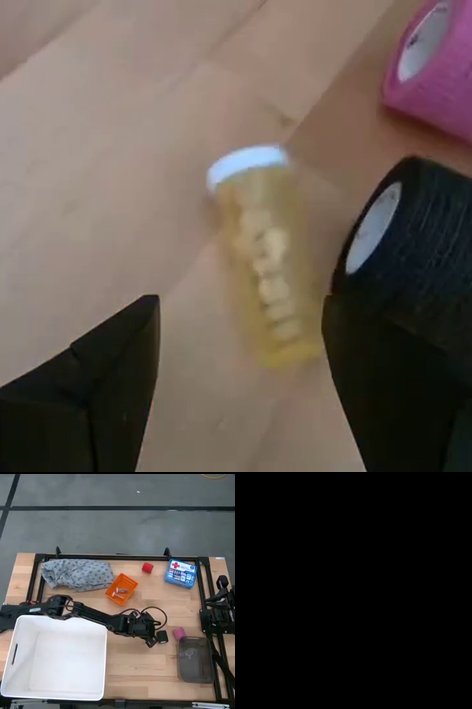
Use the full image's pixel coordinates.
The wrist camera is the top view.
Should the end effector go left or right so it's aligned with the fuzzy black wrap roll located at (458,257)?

right

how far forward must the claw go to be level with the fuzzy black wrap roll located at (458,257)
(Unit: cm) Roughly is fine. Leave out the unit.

1

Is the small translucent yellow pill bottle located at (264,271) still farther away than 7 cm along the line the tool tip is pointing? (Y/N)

N

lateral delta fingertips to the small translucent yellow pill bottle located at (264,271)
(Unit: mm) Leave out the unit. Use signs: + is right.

11

